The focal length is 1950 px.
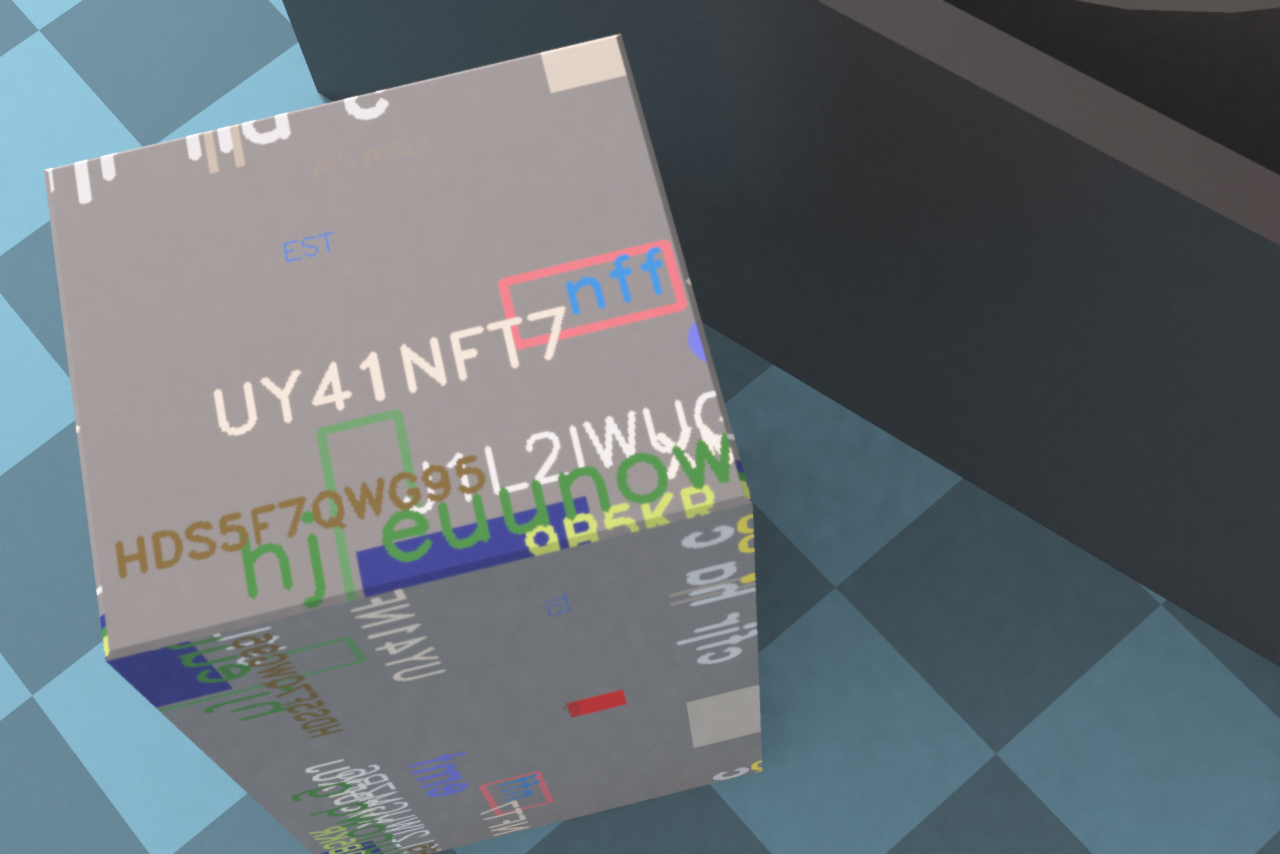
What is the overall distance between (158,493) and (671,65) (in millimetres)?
113

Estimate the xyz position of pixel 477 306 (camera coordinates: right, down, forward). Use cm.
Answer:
(-2.0, -1.4, 23.4)

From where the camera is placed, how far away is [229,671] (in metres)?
0.232

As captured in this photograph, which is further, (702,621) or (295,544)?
(702,621)

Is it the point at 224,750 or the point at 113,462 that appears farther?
the point at 224,750

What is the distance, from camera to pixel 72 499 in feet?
1.207

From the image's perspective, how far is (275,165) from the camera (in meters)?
0.244

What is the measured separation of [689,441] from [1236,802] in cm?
15.5

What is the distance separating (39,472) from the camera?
0.371m

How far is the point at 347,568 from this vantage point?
0.221 metres

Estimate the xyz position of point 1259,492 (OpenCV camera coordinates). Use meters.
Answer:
(0.093, 0.010, 0.293)

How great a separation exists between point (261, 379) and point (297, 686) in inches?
1.55

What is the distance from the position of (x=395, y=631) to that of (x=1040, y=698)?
0.485 ft

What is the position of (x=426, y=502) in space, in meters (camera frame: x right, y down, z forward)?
(-0.025, 0.009, 0.224)

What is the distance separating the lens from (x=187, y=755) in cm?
34.6

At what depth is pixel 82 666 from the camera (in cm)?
35.4

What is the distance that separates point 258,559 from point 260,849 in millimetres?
132

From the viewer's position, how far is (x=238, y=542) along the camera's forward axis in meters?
0.224

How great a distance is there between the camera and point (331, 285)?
236 mm

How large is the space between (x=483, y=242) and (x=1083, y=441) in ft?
0.400

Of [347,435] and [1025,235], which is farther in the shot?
[1025,235]
